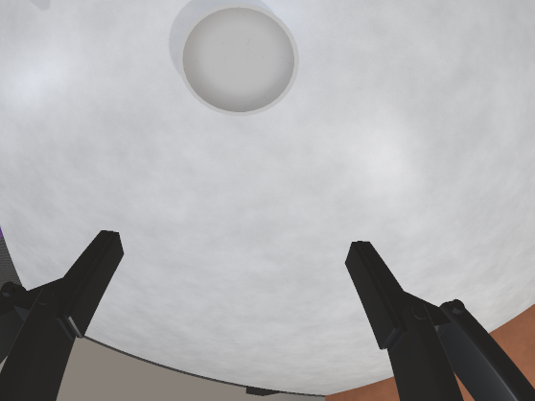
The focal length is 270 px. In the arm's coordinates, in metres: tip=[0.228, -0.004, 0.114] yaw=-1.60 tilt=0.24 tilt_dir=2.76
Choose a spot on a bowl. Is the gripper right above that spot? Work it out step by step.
Bowl: at (239, 59)
Where the gripper would land: (255, 112)
Gap right in the picture ≈ -0.014 m
Gap up in the picture ≈ 0.035 m
Picture right, in the arm's axes = (cos(yaw), sin(yaw)) = (cos(-1.60), sin(-1.60)) = (-0.029, -1.000)
Picture up, in the arm's axes = (-sin(yaw), cos(yaw)) = (1.000, -0.029)
Move = gap right * picture right + gap up * picture up = -0.014 * (-0.029, -1.000) + 0.035 * (1.000, -0.029) = (0.035, 0.013) m
Goal = tip + move = (0.228, -0.004) + (0.035, 0.013) = (0.263, 0.009) m
Length of the move = sqrt(0.035^2 + 0.013^2) = 0.037 m
Lined up (within 0.02 m)? 0.037 >= 0.02, so no
